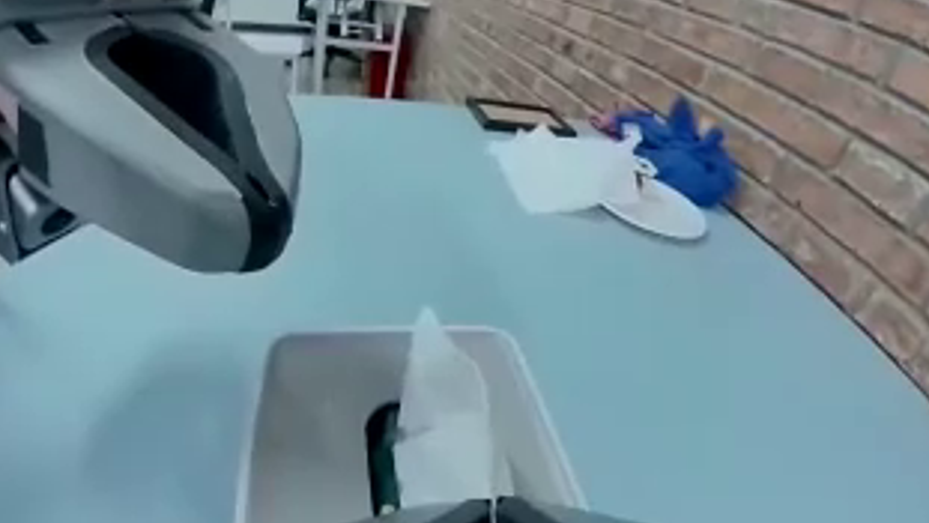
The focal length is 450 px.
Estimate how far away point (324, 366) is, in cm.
20.9
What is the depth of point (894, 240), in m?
0.407
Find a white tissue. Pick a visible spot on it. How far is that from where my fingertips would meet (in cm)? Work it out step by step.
Where the fingertips would meet: pixel (470, 493), depth ≈ 10.7 cm
White tissue: pixel (560, 174), depth ≈ 51.3 cm
Ahead = object depth - fingertip depth = 51.3 - 10.7 = 40.6 cm
Right of the fingertips ≈ 7.9 cm
Down from the fingertips ≈ -17.6 cm
Distance = √(ahead² + right² + down²) = √(40.6² + 7.9² + (-17.6)²) = 45.0 cm
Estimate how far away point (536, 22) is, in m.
1.092
